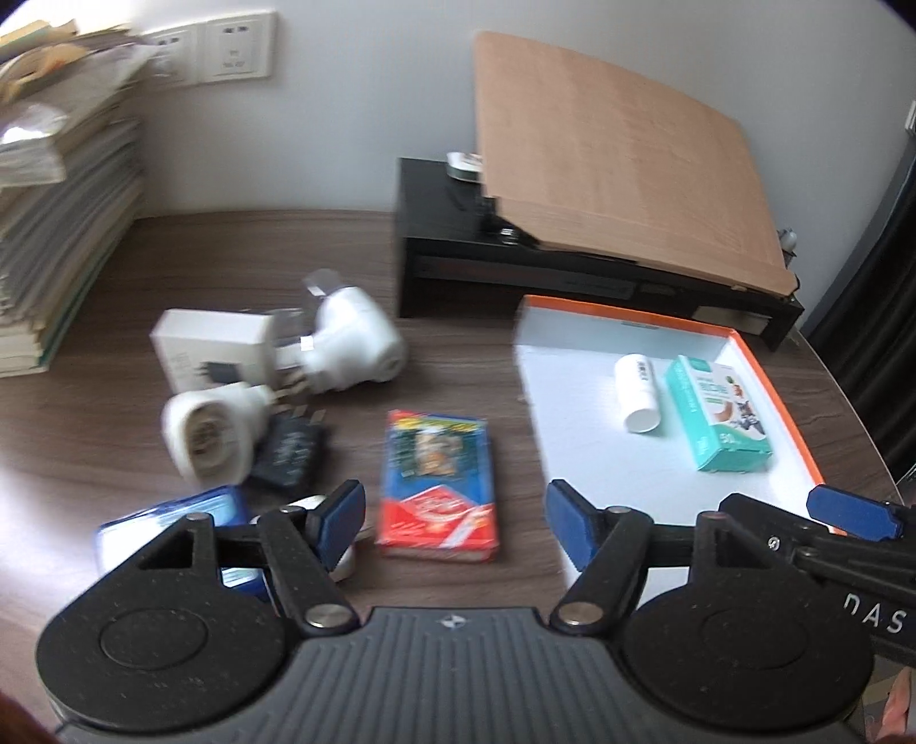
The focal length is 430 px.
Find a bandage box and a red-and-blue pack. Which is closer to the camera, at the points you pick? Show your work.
Bandage box: pixel (723, 430), depth ≈ 27.7 cm
Red-and-blue pack: pixel (437, 510), depth ≈ 21.8 cm
Depths: 21.8 < 27.7
Answer: red-and-blue pack
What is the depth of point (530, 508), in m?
0.249
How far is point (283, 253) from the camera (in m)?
0.384
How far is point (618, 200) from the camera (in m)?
0.331
